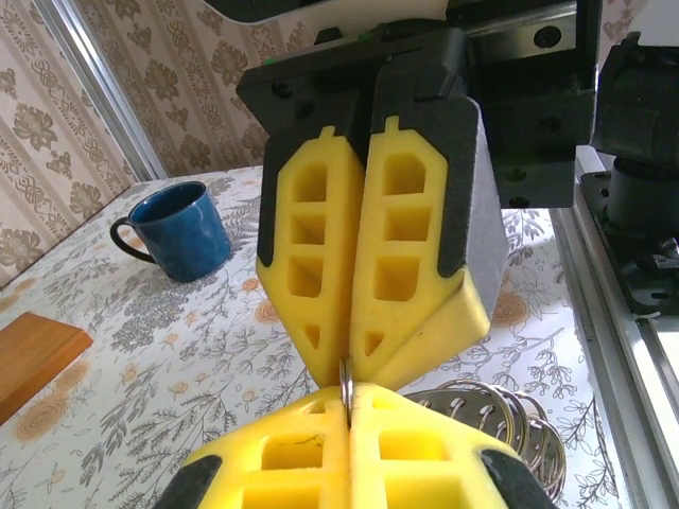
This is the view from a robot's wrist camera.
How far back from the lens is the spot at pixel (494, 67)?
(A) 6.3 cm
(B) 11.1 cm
(B) 11.1 cm

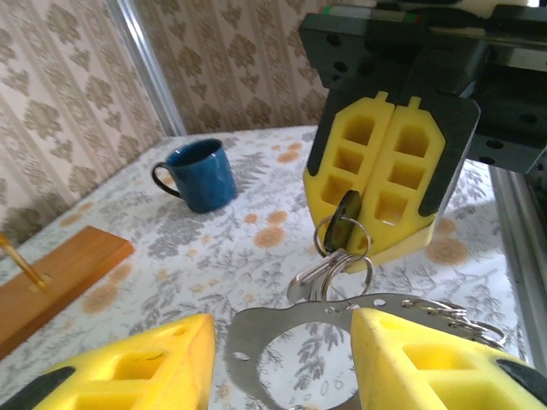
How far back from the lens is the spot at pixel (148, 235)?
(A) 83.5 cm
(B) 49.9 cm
(B) 49.9 cm

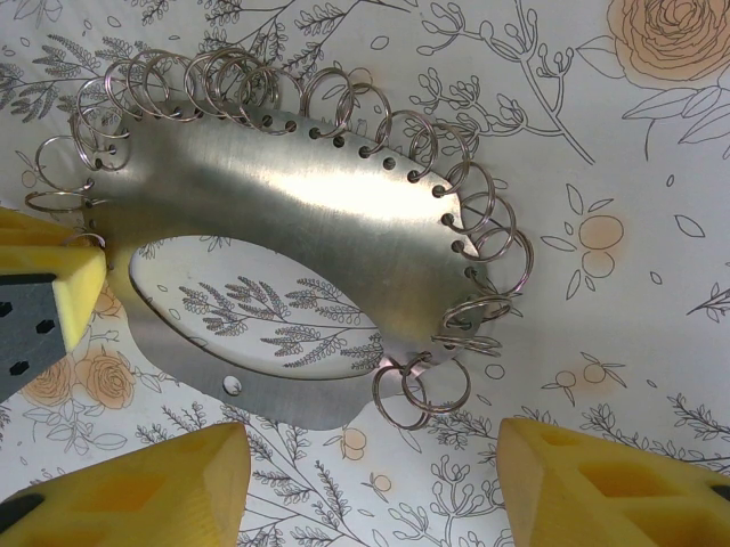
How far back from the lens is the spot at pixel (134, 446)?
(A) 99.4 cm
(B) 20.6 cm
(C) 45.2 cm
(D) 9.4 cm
(B) 20.6 cm

